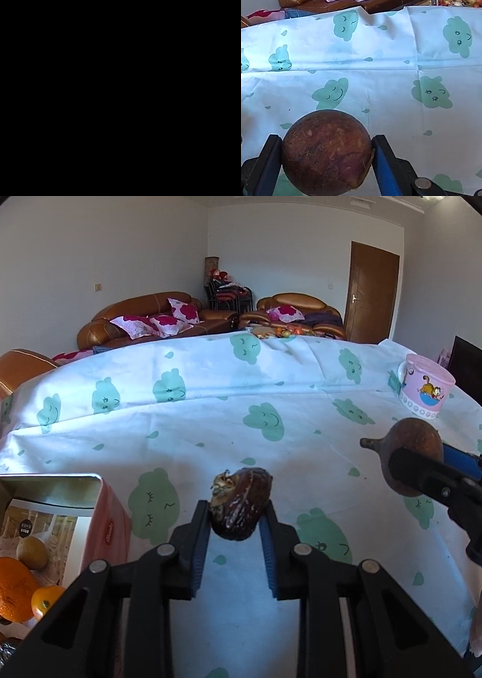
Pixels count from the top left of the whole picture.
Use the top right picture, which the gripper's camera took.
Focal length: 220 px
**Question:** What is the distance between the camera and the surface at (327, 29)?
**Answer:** about 34.0 centimeters

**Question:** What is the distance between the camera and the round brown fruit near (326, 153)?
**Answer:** about 9.9 centimeters

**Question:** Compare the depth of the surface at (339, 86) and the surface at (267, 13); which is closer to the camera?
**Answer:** the surface at (339, 86)

